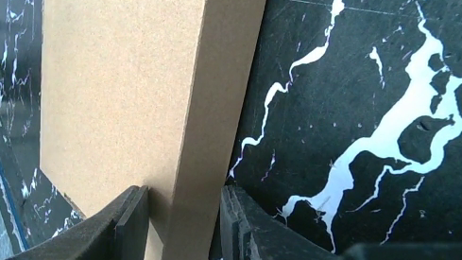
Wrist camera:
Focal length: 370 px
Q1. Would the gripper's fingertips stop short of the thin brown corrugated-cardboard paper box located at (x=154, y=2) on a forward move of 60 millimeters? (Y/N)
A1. N.

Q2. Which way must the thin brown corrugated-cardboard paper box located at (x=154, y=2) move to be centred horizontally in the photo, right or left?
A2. Right.

